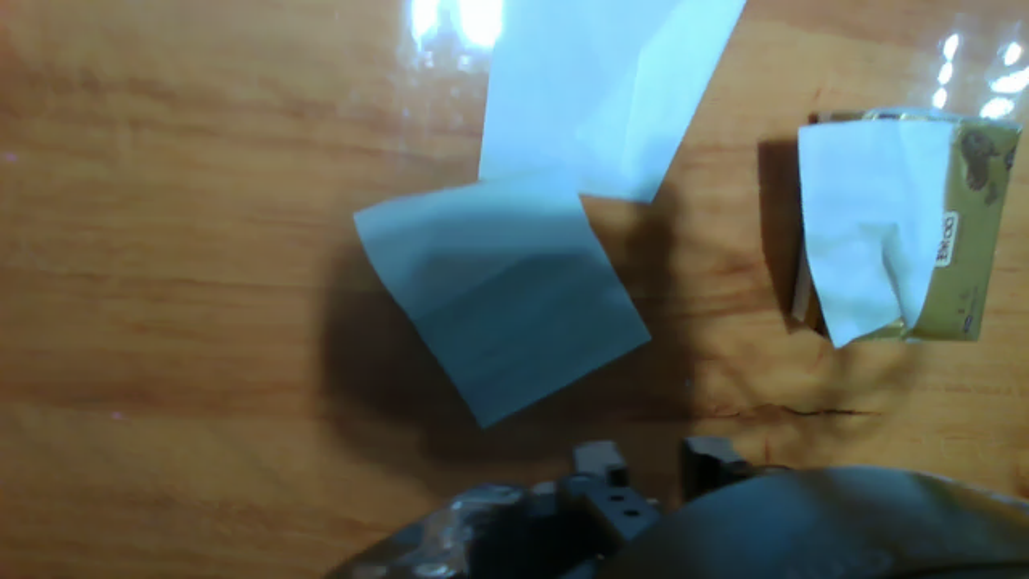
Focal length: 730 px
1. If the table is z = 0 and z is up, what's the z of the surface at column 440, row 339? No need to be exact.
Its height is 0 inches.
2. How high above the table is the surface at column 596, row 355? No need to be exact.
Its height is 0 inches.
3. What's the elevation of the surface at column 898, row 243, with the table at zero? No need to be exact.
Its height is 3 inches.
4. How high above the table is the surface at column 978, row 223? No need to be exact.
It's 2 inches up.
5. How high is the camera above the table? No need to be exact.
It's 16 inches up.
